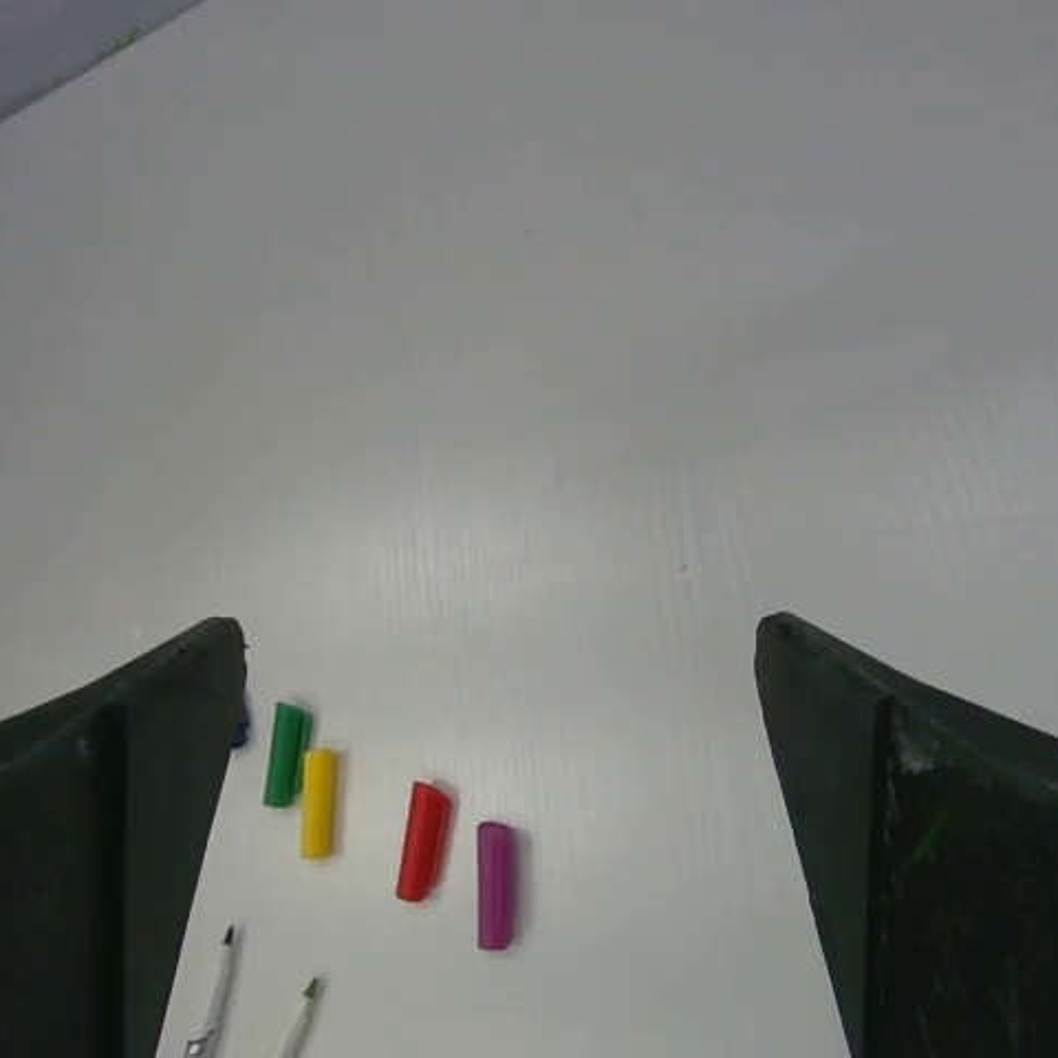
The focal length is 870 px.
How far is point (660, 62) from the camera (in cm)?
35.6
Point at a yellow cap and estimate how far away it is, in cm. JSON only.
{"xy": [318, 801], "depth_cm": 33.8}
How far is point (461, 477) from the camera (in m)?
0.352
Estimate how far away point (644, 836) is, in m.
0.286
